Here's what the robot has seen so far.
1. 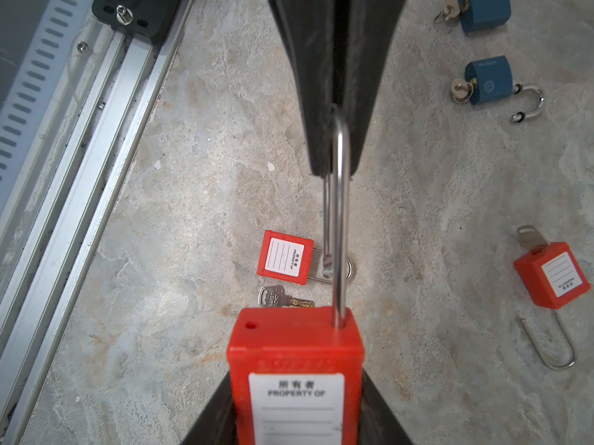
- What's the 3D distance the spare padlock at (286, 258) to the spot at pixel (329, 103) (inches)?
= 6.7
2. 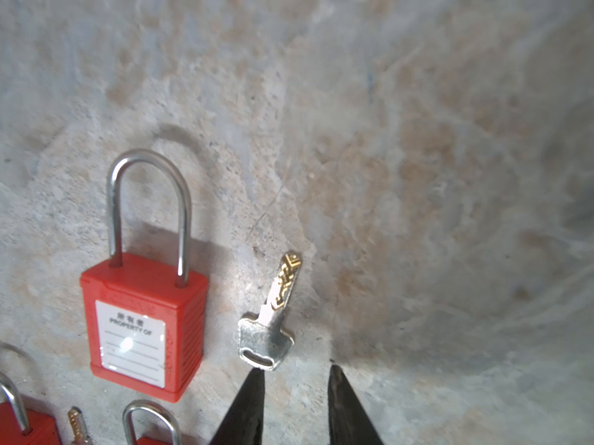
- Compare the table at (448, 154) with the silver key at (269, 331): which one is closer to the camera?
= table
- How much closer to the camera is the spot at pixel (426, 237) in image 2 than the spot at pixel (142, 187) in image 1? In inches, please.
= 6.4
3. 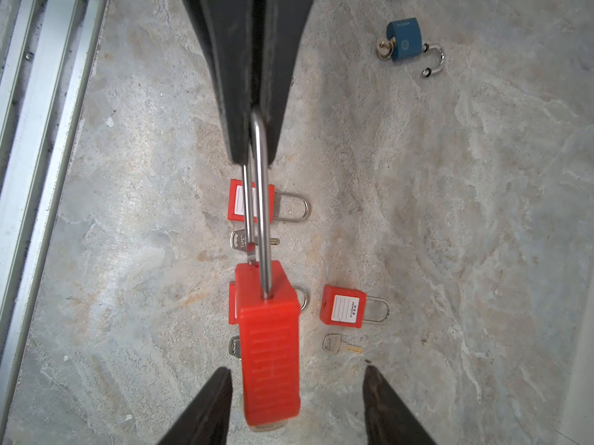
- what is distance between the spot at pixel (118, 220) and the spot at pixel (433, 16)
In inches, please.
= 17.1
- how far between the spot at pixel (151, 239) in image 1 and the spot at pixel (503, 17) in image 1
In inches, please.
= 15.8
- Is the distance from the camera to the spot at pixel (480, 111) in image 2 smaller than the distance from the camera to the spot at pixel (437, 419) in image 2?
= Yes.
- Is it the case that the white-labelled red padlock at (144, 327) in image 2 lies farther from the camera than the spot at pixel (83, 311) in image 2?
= No.
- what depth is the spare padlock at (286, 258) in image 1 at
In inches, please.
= 8.7
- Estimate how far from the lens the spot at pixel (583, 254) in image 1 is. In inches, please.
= 10.0
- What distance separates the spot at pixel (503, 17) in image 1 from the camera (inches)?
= 10.5
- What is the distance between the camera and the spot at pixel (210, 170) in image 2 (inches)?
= 3.4
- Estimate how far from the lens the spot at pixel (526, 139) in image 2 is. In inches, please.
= 2.8
